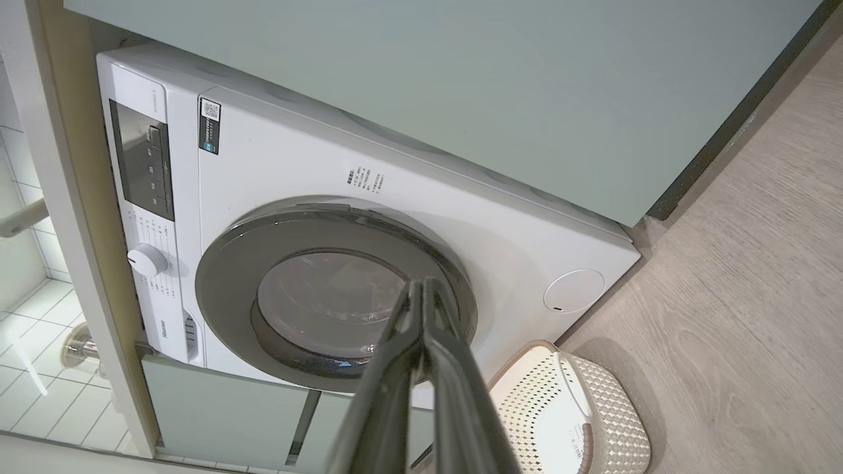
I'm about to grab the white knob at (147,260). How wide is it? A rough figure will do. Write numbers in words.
Six centimetres
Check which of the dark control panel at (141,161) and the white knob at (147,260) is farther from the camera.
The white knob
